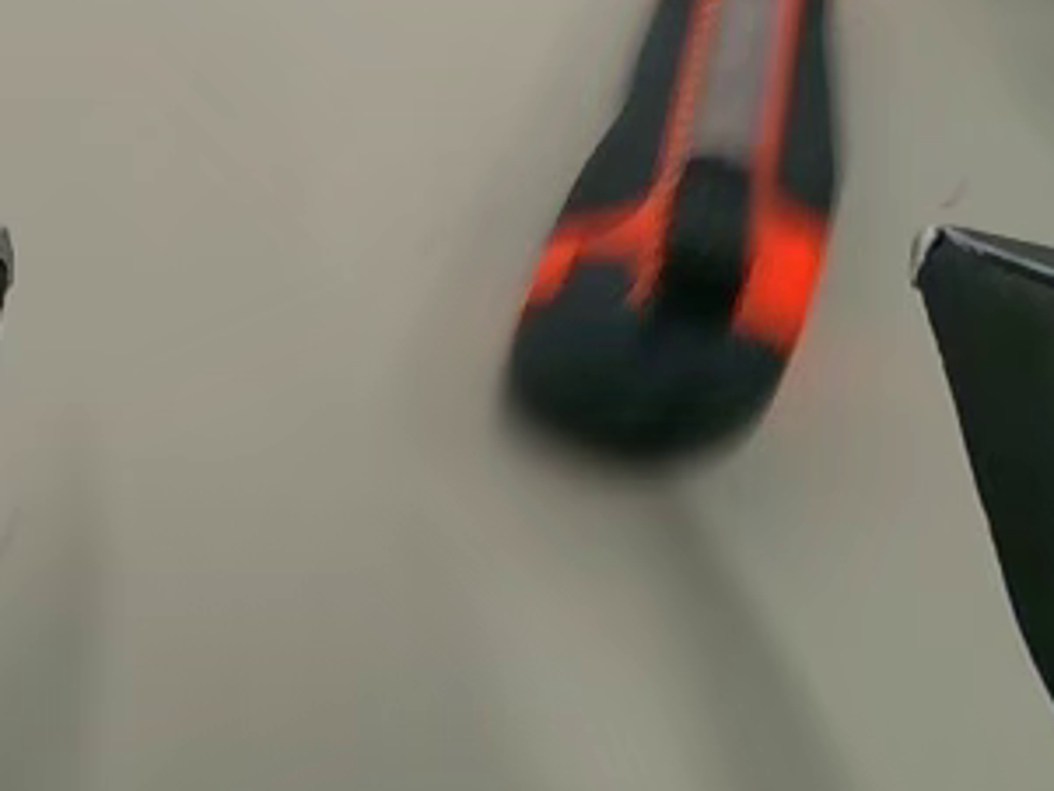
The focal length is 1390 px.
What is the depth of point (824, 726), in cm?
15.5
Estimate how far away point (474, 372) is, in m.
0.193
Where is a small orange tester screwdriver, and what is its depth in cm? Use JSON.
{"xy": [681, 267], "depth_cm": 18.6}
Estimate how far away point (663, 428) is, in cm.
17.5
